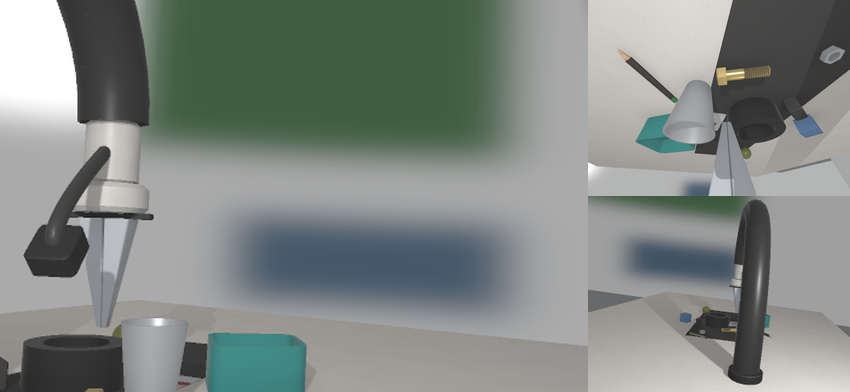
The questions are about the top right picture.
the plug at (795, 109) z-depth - 19.1cm
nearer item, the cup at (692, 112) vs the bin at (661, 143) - the cup
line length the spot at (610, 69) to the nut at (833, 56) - 33.0cm
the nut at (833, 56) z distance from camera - 14.6cm
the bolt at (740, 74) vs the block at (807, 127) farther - the block
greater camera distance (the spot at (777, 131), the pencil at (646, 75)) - the spot at (777, 131)
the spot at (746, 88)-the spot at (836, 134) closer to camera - the spot at (746, 88)
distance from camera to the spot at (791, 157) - 51.7cm
